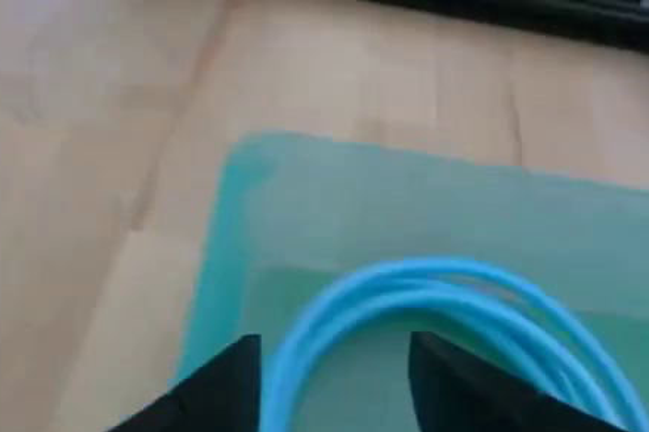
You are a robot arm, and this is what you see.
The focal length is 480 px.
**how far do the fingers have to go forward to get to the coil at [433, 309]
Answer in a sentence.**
Projected onto the approach axis, the distance from the fingertips to the coil at [433, 309] comes to 7.7 cm.

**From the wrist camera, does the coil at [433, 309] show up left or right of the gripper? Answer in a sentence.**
From the hand's current position, the coil at [433, 309] is to the right.

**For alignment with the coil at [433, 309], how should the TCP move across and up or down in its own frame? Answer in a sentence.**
To line the gripper up with the coil at [433, 309] in its own frame, it should move 4.8 cm to the right and 2.7 cm down.

